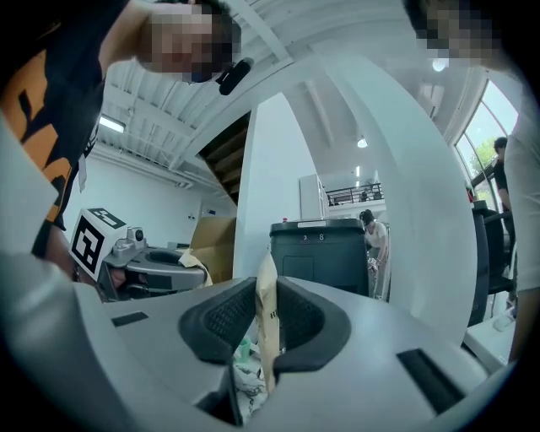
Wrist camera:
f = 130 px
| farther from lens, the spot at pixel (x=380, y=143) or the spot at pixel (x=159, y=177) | The spot at pixel (x=159, y=177). |
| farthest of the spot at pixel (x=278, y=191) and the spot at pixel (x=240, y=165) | The spot at pixel (x=240, y=165). |
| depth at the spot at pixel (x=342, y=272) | 51 centimetres. |
